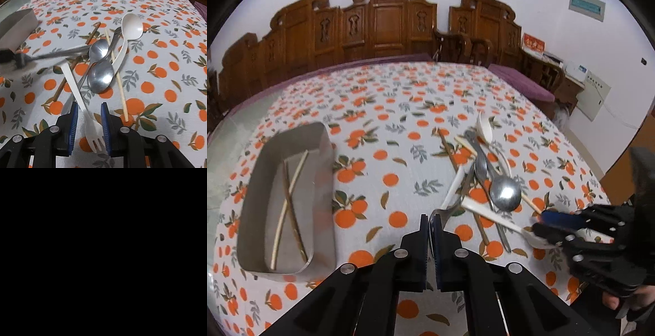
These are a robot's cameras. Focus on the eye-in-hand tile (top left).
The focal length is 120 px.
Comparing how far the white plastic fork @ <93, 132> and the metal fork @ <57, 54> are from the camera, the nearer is the white plastic fork.
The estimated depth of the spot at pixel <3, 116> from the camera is 0.149 m.
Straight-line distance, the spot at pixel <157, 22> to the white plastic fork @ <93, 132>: 0.290 m.
